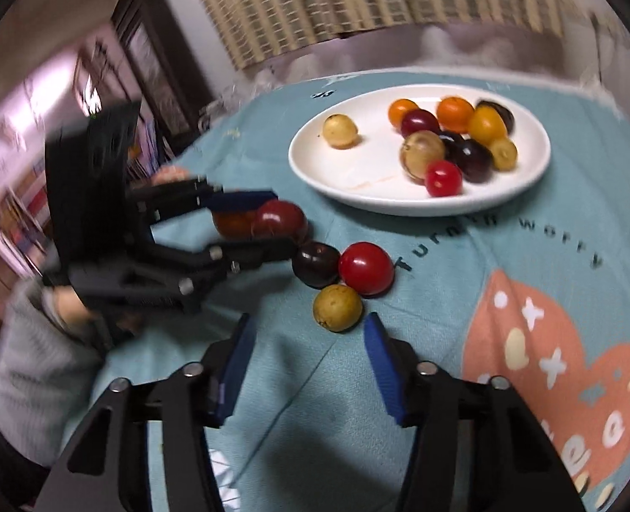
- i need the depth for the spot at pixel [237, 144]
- Approximately 391mm
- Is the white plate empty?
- No, it isn't.
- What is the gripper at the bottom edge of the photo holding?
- It isn't holding anything.
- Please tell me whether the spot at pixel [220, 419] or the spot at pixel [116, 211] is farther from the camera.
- The spot at pixel [116, 211]
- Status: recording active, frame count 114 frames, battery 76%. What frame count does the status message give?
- The frame count is 114 frames.
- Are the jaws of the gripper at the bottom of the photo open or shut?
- The jaws are open.
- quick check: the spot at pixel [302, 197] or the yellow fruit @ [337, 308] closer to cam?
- The yellow fruit @ [337, 308]
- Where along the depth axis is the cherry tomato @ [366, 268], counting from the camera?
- Approximately 139mm
